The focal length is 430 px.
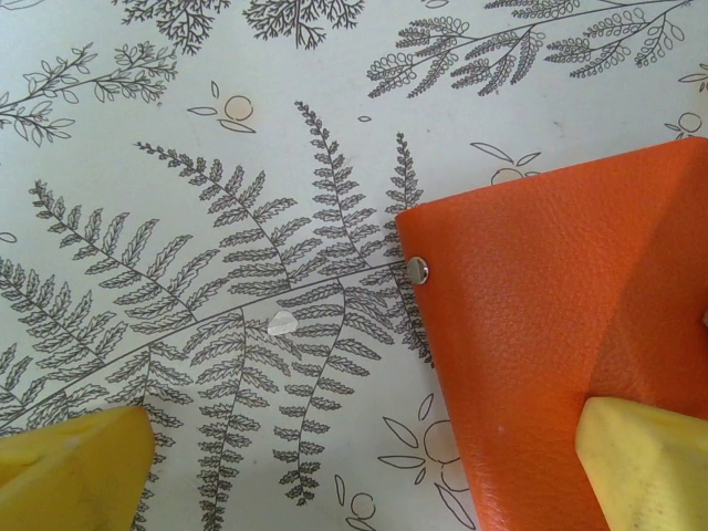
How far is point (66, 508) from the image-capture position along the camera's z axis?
0.07m

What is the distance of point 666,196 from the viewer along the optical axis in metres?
0.10

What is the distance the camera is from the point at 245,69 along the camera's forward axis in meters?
0.12

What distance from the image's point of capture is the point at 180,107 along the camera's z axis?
0.376 ft

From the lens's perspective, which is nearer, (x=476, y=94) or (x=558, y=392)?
(x=558, y=392)

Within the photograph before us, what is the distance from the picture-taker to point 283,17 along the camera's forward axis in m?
0.12

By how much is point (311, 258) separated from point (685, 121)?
0.11m

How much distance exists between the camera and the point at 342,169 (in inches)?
4.42

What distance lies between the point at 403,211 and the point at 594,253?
0.04 meters

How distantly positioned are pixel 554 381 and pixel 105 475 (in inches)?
3.57

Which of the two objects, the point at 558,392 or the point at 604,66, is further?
the point at 604,66

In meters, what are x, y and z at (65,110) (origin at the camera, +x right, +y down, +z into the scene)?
(-0.079, -0.042, 0.115)

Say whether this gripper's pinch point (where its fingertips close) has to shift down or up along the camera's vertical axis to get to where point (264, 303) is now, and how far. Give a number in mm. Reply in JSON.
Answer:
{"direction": "up", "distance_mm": 25}

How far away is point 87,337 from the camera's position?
0.11 metres

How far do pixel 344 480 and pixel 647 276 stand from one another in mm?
83

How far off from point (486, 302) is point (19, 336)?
114mm

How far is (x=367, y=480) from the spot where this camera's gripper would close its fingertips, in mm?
19

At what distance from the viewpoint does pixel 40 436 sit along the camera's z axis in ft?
0.25

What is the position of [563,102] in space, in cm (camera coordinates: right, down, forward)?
(5.5, -4.4, 11.5)

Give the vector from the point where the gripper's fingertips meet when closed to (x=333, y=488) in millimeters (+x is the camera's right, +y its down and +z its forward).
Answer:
(-8, 18, 8)

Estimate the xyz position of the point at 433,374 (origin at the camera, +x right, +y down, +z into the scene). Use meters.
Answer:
(0.018, 0.026, 0.105)

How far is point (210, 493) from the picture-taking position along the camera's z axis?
0.10m

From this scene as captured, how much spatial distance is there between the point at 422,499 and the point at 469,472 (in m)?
0.01

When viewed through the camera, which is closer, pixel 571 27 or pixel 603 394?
pixel 603 394

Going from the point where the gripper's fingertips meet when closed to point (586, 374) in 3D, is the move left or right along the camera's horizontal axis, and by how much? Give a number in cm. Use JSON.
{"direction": "right", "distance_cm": 4.7}
